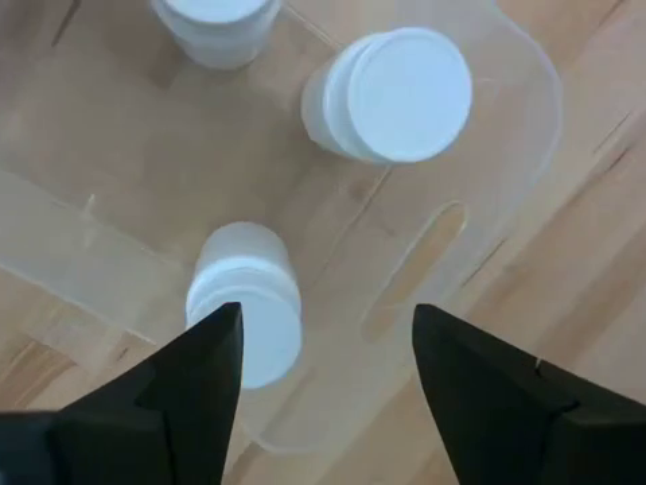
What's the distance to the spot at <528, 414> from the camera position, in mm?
around 66 mm

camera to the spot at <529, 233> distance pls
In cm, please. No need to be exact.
around 24 cm

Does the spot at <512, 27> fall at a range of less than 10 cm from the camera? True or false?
false

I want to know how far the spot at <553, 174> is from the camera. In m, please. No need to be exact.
around 0.23 m

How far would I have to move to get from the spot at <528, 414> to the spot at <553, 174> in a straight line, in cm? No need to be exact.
around 20 cm

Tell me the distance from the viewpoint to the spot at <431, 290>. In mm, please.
around 234 mm

